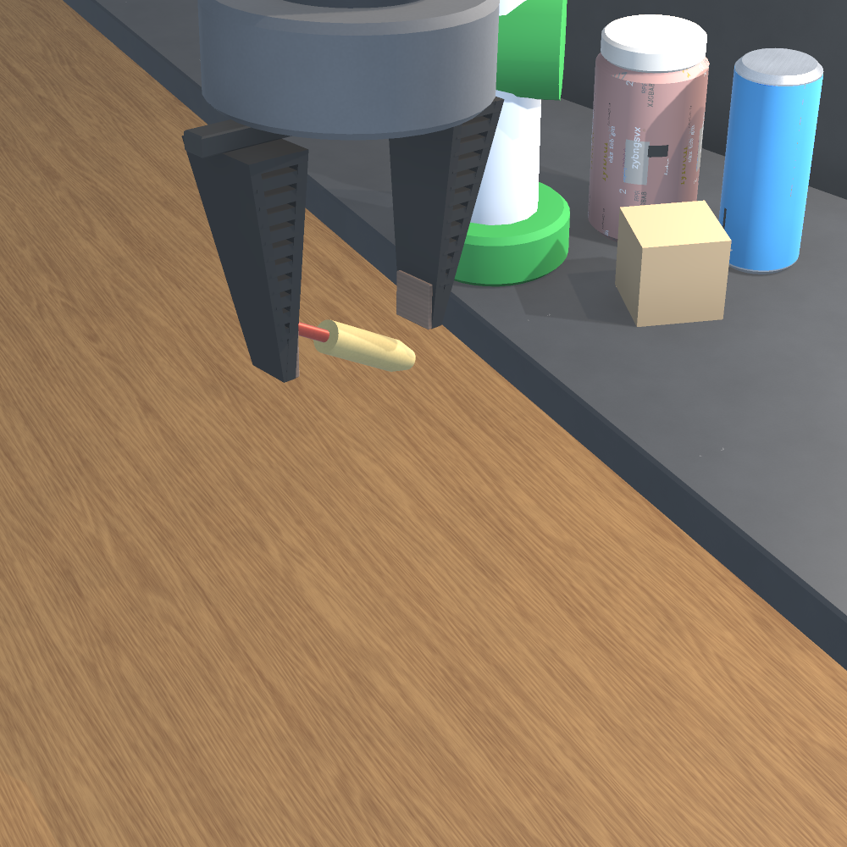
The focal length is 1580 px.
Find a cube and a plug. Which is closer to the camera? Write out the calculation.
Cube: at (672, 262), depth ≈ 94.2 cm
Plug: at (359, 345), depth ≈ 49.0 cm
Compare the depths: 49.0 < 94.2
Answer: plug
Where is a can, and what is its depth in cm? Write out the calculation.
Pixel: (769, 157)
Edges: (753, 272), (781, 48)
Span in pixels = √((781 − 753)² + (272 − 48)²) = 226 px
True span ≈ 14.0 cm
Depth = focal length × true span / span in pixels = 1580 × 14.0 / 226 = 97.9 cm
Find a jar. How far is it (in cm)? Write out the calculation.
Pixel: (646, 116)
Edges: (592, 126), (702, 131)
Span in pixels = √((702 − 592)² + (131 − 126)²) = 110 px
True span ≈ 7.0 cm
Depth = focal length × true span / span in pixels = 1580 × 7.0 / 110 = 100.5 cm
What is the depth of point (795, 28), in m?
1.075
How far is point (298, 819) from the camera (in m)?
1.451
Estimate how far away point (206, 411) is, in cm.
201.0
